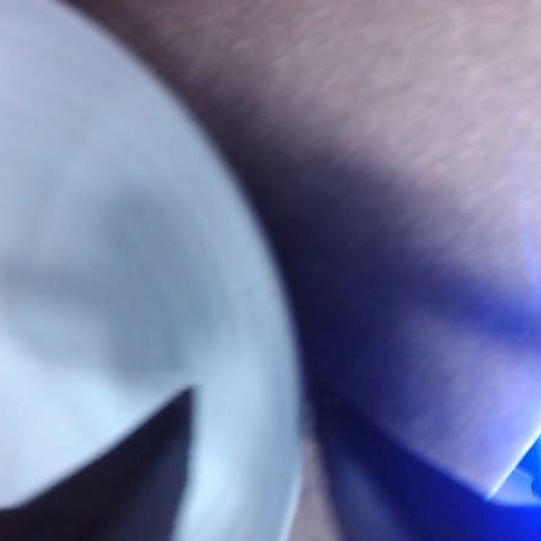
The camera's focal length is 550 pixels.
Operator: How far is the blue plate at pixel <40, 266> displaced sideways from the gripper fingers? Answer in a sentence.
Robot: The left/right displacement of the blue plate at pixel <40, 266> relative to the tool tip is 57 mm to the left.
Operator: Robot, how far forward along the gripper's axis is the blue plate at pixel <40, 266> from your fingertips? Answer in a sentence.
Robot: The approach depth from the fingertips to the blue plate at pixel <40, 266> is about 24 mm.
